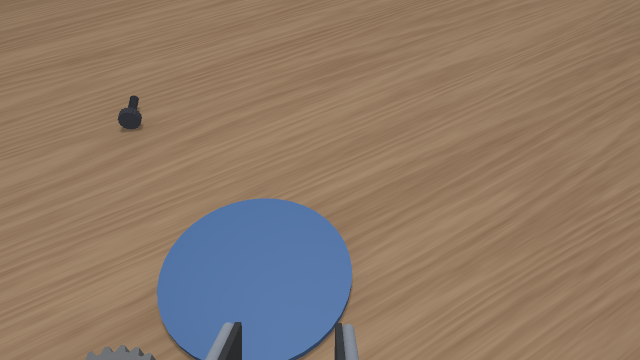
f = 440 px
From where the picture was taken, pixel <509, 50> is about 36cm away.
Straight-line distance, pixel <509, 50> to pixel <587, 311>: 23cm.
The range from the camera to the bolt at <130, 115> is 29cm.
Out of the coaster at <256, 280> and pixel <238, 92>, closest to the camera is the coaster at <256, 280>.
distance from the coaster at <256, 280> to the bolt at <130, 115> is roughly 15cm
The depth of pixel <138, 210> is 25cm.
